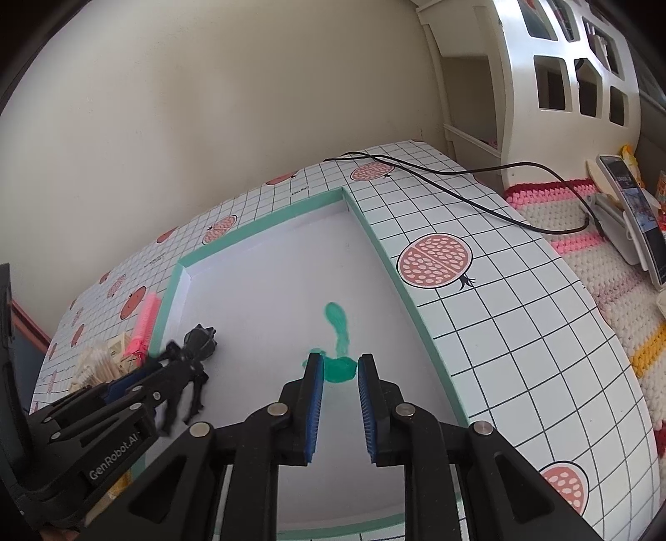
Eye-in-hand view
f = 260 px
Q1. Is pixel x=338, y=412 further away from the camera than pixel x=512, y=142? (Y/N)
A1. N.

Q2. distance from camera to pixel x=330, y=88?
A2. 36.3 cm.

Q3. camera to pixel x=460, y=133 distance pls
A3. 35.3 cm.

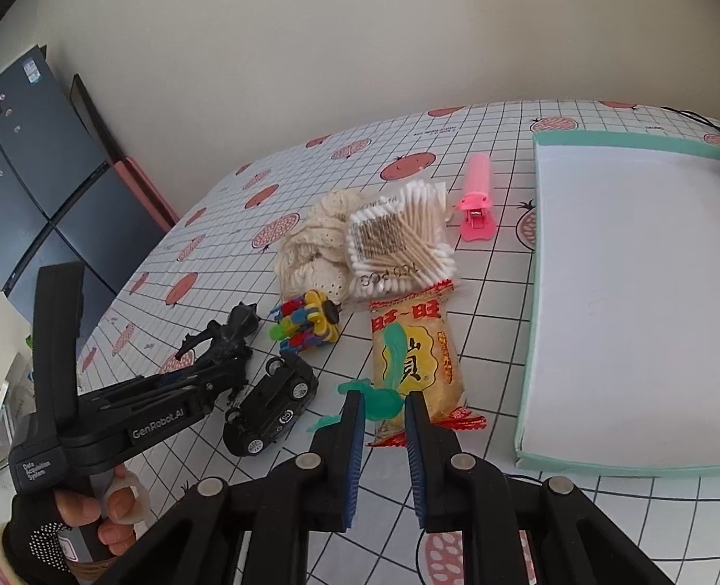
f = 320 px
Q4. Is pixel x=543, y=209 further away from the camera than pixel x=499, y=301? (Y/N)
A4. Y.

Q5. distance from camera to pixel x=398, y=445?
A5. 14.4 cm.

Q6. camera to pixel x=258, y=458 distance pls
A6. 17.6 cm.

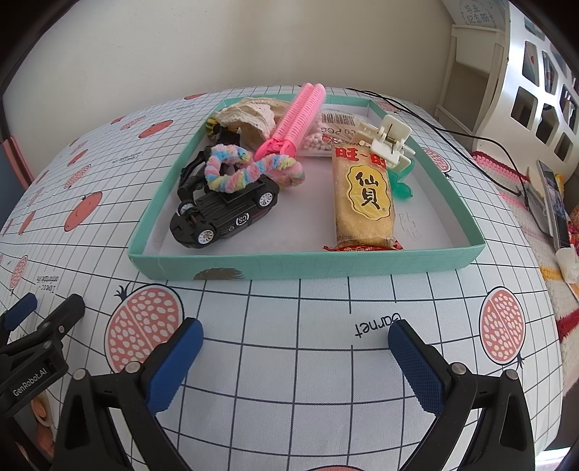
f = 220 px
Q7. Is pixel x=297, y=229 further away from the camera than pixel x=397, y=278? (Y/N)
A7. Y.

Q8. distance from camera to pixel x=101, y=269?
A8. 13.1 cm.

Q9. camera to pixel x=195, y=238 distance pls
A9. 11.5 cm.

